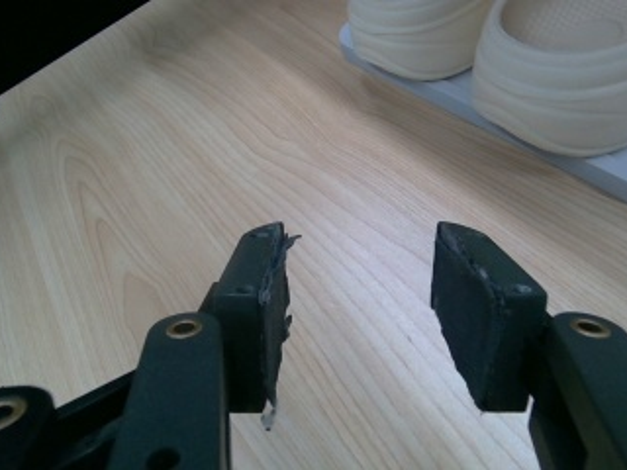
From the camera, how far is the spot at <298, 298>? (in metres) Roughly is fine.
Maybe 0.21m.
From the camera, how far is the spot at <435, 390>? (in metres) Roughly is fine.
Maybe 0.17m.
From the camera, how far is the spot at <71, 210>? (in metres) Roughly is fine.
Maybe 0.30m.
